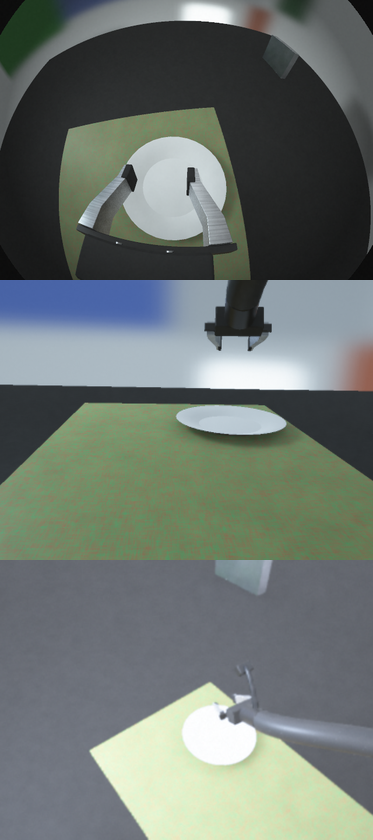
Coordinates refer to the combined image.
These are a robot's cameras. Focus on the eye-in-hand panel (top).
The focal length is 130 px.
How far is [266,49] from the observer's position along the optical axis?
1797 millimetres

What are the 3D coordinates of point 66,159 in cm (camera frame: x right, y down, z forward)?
(-39.3, 6.4, 30.5)

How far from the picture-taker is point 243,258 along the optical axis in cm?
21.6

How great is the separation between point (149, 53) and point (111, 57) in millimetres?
740

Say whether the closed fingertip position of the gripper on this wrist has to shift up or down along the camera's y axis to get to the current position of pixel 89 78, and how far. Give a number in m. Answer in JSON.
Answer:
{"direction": "up", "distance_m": 1.007}

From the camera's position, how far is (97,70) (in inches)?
63.39

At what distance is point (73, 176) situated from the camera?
28.6 cm

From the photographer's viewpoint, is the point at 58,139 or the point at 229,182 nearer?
the point at 229,182

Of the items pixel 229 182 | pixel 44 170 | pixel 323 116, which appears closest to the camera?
pixel 229 182

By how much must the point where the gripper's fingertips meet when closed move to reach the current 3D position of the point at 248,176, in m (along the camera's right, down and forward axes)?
(0.545, 0.263, 0.866)

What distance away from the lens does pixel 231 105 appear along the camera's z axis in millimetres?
1324

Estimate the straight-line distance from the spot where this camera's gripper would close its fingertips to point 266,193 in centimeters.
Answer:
114.2

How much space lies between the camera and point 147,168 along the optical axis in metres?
0.310

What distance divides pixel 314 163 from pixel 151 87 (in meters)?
2.168

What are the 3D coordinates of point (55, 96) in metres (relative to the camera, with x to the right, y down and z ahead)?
(-2.223, -0.738, 1.387)

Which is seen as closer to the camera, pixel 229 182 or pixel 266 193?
pixel 229 182

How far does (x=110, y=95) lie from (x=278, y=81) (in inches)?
96.30

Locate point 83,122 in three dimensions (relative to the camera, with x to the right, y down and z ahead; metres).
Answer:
(-1.151, -0.199, 1.169)

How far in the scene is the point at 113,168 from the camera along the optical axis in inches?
12.14

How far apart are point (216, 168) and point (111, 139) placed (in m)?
0.299

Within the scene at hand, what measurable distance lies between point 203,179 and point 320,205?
1.718 metres

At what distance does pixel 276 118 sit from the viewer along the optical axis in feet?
4.244

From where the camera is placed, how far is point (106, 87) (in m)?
1.414

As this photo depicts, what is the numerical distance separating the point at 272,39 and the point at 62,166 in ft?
9.813

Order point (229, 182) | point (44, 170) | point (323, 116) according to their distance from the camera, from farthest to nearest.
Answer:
point (323, 116) > point (44, 170) > point (229, 182)

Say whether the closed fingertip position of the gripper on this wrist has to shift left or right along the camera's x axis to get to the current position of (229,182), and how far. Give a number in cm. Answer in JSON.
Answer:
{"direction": "right", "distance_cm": 13.2}
